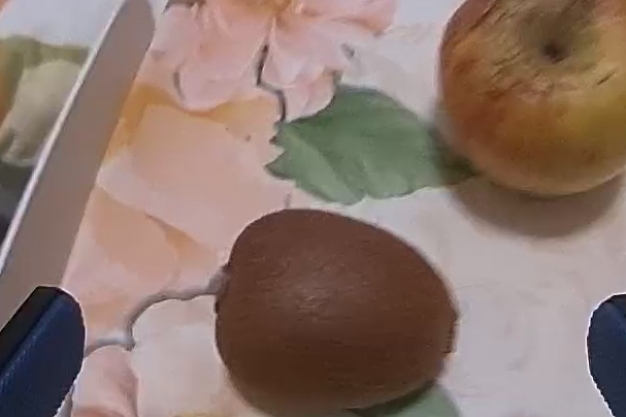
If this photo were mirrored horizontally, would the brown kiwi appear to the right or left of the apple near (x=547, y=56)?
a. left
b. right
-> b
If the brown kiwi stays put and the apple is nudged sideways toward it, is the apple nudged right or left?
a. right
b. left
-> b
